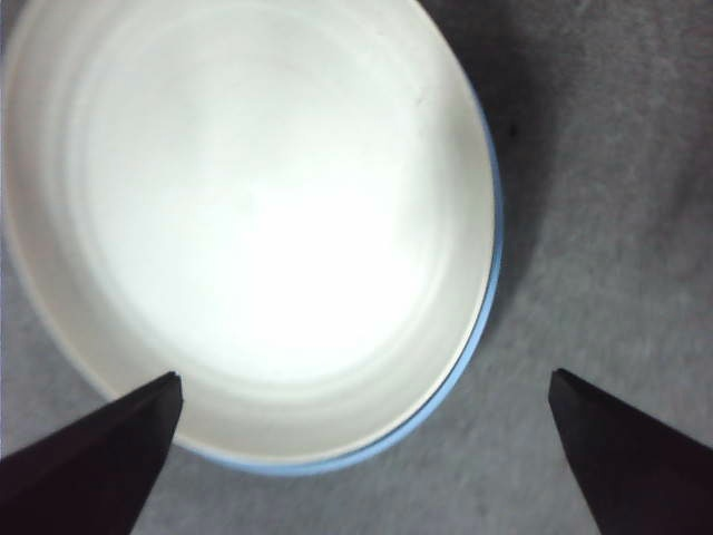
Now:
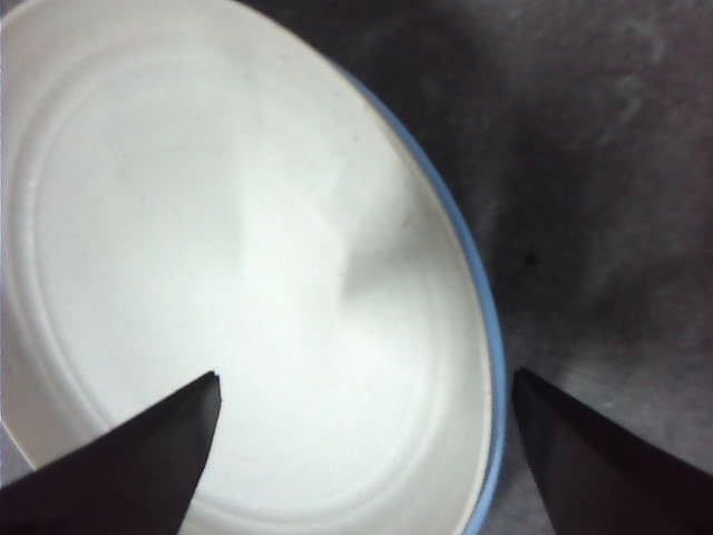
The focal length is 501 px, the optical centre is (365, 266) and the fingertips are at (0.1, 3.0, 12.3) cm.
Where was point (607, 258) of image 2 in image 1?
[568, 121]
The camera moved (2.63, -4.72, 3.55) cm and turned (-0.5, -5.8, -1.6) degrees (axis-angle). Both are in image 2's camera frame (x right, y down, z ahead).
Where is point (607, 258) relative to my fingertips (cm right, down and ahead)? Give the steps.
Match in image 1: (568, 121)
Lens distortion: small
With the camera's turn undone = (568, 121) rotated by (0.5, 5.8, 1.6) degrees = (635, 116)
Disparity in y = 116 − 258 = -142 px
Pixels from centre = 116 − 266 = -150 px
Depth = (focal length × move down − pixels from centre × move ahead) ÷ disparity = (501 × (-4.72) − (-150) × 3.55) ÷ (-142) = (-2364.72 − (-532.5)) ÷ (-142) = -1832.22 ÷ (-142) = 12.9 cm
Right of the camera = (x − centre x) × depth ÷ focal length = (607 − 365) × 12.9 ÷ 501 = 6.2 cm
Down from the camera = (y − centre y) × depth ÷ focal length = (258 − 266) × 12.9 ÷ 501 = -0.2 cm
From the fingertips = (right, down, depth) − fingertips = (6.2, -0.2, 12.9) − (0.1, 3.0, 12.3) = (6.1, -3.2, 0.6) cm
If I closed now, would that point be between the fingertips? no
